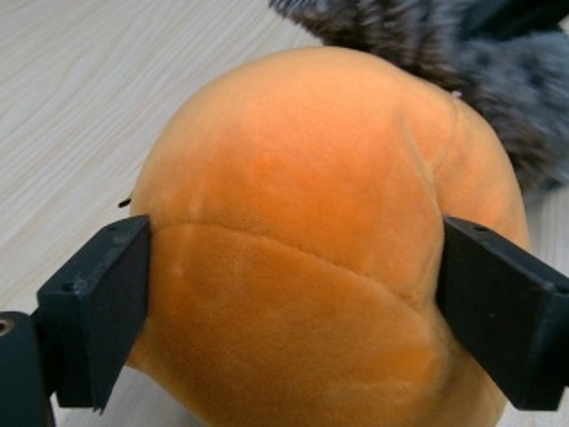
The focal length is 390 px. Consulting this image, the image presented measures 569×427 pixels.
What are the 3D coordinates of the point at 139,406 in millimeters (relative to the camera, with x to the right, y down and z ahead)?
(-53, 71, 138)

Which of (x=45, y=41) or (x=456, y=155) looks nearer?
(x=456, y=155)

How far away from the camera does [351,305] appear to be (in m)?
0.079

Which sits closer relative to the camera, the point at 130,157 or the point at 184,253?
the point at 184,253

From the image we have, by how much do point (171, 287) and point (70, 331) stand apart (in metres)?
0.028

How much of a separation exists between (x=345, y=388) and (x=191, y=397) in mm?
35

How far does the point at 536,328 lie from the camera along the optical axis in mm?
67

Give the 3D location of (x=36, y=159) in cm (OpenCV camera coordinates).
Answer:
(-14.6, -3.2, 21.6)

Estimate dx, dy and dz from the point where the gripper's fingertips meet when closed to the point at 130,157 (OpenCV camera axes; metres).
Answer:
(-0.090, -0.040, 0.104)

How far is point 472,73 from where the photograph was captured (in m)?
0.131

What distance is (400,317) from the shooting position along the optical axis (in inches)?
3.24

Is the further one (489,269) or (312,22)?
(312,22)

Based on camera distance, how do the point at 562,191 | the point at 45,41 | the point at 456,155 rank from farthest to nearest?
1. the point at 45,41
2. the point at 562,191
3. the point at 456,155

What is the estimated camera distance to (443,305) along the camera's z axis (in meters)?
0.090

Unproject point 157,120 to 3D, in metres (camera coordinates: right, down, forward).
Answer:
(-0.081, -0.059, 0.239)

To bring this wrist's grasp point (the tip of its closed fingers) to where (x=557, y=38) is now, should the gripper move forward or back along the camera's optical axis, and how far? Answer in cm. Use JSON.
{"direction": "forward", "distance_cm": 1.9}

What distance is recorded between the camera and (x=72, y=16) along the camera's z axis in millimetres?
326

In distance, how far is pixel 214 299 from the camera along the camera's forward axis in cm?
8.2

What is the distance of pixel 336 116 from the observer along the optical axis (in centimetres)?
8.3

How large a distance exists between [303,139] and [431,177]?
0.102 ft

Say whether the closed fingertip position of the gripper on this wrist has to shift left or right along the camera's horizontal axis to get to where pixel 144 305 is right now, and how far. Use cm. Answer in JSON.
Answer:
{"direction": "left", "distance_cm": 3.3}

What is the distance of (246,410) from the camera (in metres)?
0.083

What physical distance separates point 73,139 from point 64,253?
0.086m

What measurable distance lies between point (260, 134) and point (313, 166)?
0.51 inches

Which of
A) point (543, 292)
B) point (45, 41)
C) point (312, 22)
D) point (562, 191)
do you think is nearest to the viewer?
point (543, 292)

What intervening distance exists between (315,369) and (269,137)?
4.9 centimetres

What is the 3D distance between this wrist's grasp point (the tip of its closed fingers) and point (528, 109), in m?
0.092
